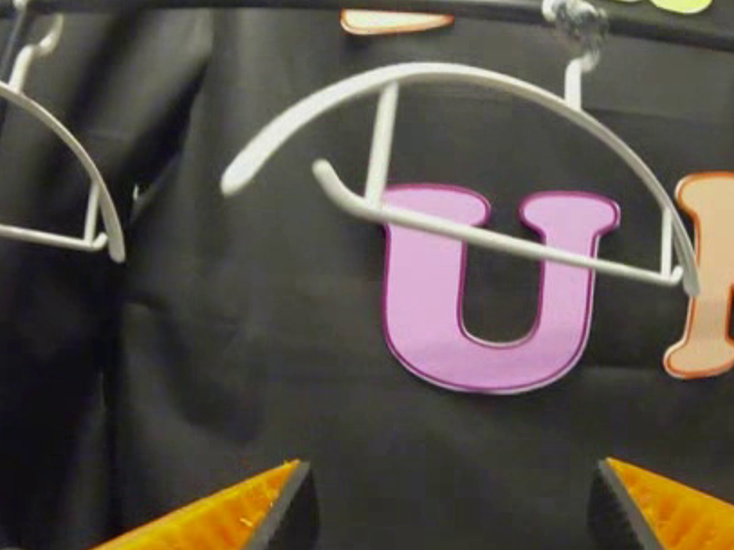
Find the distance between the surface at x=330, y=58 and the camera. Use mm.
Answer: 729 millimeters
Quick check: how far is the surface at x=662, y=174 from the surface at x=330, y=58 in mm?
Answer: 474 millimeters
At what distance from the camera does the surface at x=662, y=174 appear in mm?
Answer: 645 millimeters
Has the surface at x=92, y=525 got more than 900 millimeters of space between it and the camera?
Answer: No
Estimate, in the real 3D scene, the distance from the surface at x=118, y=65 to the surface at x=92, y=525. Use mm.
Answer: 698 millimeters
